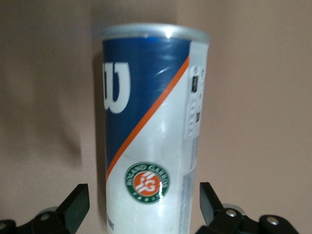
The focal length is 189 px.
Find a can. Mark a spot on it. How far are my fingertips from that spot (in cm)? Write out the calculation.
Where the fingertips would meet: at (144, 186), depth ≈ 16.4 cm
Can: at (151, 126), depth ≈ 12.4 cm
Forward = object depth - fingertip depth = 12.4 - 16.4 = -4.0 cm
Right of the fingertips ≈ 0.7 cm
Down from the fingertips ≈ -5.4 cm
Distance = √(forward² + right² + down²) = √((-4.0)² + 0.7² + (-5.4)²) = 6.8 cm
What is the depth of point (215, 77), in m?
0.20
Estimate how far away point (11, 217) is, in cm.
16.8
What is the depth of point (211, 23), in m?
0.18
